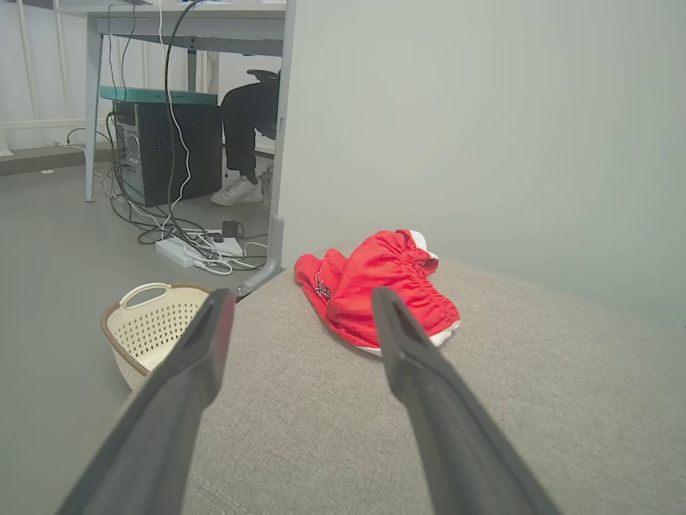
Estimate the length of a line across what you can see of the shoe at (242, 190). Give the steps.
Physical size ≈ 28.3 cm
Edge pixels: (213, 193), (262, 188)
Apparent size = √((262 − 213)² + (193 − 188)²) = 49 px
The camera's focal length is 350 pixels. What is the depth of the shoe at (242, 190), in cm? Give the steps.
Depth = focal length × physical size / apparent size = 350 × 28.3 / 49 = 202.1 cm
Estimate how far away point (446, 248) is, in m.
0.830
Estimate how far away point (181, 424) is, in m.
0.067
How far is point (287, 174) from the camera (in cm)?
97.1
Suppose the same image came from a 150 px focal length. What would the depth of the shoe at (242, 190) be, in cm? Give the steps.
Depth = focal length × physical size / apparent size = 150 × 28.3 / 49 = 86.6 cm
